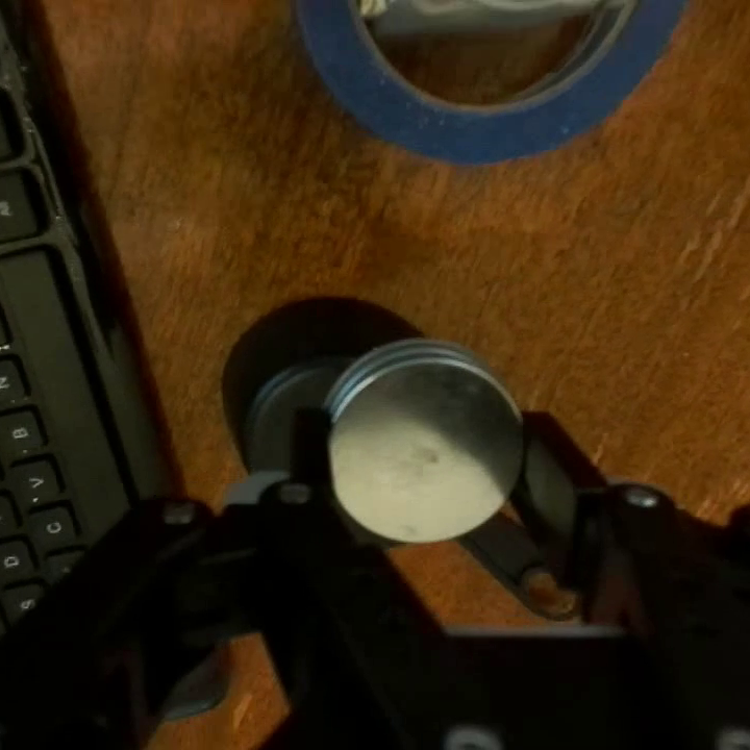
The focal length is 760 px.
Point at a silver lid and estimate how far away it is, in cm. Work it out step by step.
Position in the image: (427, 420)
Edge pixels: (417, 340), (434, 540)
Apparent size = √((434 - 417)² + (540 - 340)²) = 201 px
Actual size ≈ 4.5 cm
Distance from the camera = focal length × actual size / apparent size = 760 × 4.5 / 201 = 17.0 cm
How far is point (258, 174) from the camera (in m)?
0.249
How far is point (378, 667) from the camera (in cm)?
8.0
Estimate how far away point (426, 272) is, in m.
0.261
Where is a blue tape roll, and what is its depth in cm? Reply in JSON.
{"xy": [465, 133], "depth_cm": 21.9}
